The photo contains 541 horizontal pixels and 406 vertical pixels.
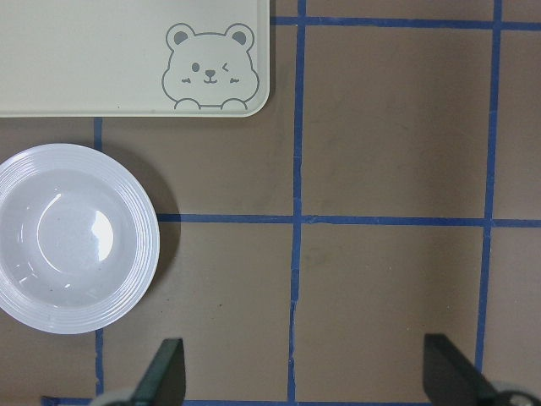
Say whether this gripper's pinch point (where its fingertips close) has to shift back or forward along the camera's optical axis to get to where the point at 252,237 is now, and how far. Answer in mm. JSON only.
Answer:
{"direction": "forward", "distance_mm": 328}

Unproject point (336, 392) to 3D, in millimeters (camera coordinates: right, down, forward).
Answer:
(79, 247, 503)

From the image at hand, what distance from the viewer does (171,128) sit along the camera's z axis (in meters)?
0.476

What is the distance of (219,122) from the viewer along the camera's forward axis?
476 millimetres

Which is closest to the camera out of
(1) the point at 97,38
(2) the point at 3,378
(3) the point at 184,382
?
(3) the point at 184,382

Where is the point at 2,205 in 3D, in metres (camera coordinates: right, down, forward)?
(-0.320, 0.007, 0.455)

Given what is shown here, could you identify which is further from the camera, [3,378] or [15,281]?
[3,378]

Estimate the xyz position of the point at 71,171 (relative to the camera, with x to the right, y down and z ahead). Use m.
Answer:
(-0.238, -0.034, 0.456)

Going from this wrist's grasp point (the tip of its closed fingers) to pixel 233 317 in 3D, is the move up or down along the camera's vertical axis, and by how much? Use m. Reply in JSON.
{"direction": "down", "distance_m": 0.088}

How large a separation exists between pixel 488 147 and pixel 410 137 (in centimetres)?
9.8

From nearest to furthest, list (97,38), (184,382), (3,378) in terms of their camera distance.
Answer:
1. (184,382)
2. (97,38)
3. (3,378)

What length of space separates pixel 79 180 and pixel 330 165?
300 millimetres

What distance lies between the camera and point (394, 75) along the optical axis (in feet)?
1.560

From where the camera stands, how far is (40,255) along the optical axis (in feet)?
1.573

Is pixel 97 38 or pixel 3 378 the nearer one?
pixel 97 38

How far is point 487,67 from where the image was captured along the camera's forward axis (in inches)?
18.73

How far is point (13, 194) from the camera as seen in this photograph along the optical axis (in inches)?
17.97

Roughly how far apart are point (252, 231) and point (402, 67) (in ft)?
0.893

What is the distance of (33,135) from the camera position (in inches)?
18.70

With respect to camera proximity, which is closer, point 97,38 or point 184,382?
point 184,382

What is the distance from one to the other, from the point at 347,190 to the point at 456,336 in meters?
0.236

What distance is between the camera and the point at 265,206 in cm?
48.5

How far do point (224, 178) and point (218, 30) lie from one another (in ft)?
0.577

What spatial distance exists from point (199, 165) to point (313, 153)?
0.459ft

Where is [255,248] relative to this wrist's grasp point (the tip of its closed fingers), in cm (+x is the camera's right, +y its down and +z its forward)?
(-3.6, 0.0, 32.9)

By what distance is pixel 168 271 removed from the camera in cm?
48.9

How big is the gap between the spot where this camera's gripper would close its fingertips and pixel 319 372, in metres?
0.380
